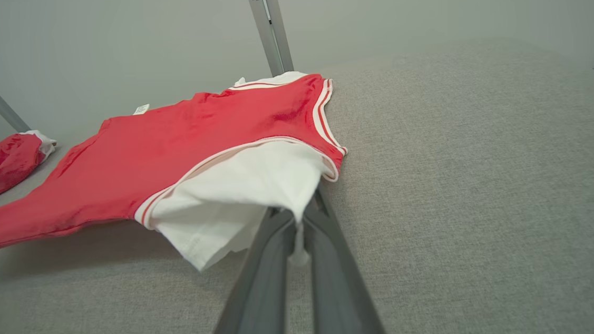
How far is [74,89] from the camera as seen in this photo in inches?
33.24

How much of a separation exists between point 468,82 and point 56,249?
1.694 feet

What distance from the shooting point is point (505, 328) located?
5.99 inches

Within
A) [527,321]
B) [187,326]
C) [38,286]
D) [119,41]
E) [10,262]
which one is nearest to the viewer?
[527,321]

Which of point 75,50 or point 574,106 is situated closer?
point 574,106

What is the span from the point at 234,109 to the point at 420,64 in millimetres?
289

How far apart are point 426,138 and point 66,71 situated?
1081 mm

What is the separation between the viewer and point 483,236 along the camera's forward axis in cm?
18.7

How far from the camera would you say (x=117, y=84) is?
2.740 ft

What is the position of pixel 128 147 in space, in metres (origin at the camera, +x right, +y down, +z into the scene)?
(-0.249, -0.029, 0.374)

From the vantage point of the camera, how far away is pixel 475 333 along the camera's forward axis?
0.155 m

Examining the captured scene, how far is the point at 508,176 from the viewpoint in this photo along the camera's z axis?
0.214 metres

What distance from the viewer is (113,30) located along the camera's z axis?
72.8cm

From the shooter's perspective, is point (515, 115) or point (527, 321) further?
point (515, 115)

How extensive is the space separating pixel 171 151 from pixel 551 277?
0.370 metres

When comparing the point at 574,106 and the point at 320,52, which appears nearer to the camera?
the point at 574,106

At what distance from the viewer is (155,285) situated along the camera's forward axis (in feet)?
0.716

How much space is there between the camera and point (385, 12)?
703 mm

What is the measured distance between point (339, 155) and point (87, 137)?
19.59 inches

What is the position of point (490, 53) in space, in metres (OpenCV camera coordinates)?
(0.287, -0.168, 0.378)

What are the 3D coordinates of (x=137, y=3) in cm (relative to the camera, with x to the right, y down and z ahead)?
(-44.7, -45.8, 68.6)

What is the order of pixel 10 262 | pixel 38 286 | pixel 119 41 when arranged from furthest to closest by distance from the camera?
pixel 119 41 > pixel 10 262 > pixel 38 286

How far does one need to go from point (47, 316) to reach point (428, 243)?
33.3 centimetres
